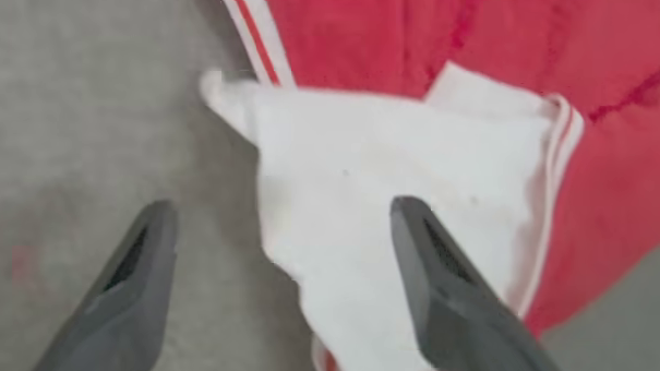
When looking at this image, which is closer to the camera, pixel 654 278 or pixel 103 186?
pixel 103 186

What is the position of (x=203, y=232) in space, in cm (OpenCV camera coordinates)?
(-3.7, 1.4, 15.9)

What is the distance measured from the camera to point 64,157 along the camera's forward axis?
0.474ft

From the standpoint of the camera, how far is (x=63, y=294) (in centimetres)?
13.9

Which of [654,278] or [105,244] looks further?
[654,278]

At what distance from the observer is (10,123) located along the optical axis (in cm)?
14.0

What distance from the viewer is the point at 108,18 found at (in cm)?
15.8

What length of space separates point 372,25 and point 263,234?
0.091 metres

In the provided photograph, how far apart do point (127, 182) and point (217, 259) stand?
0.112 feet

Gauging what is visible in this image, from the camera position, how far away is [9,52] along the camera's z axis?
14.3cm

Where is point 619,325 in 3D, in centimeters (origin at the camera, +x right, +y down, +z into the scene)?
(13.1, 6.3, 26.1)

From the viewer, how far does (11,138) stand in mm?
139

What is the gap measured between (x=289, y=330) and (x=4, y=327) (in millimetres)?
77

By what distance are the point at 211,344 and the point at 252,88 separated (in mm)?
76

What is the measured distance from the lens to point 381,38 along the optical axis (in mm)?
200

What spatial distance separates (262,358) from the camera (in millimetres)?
162

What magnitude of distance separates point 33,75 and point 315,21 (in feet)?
0.313

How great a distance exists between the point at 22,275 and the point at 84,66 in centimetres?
6.1

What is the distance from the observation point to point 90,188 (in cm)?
14.6

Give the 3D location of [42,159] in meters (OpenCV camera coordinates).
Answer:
(-0.079, -0.007, 0.142)
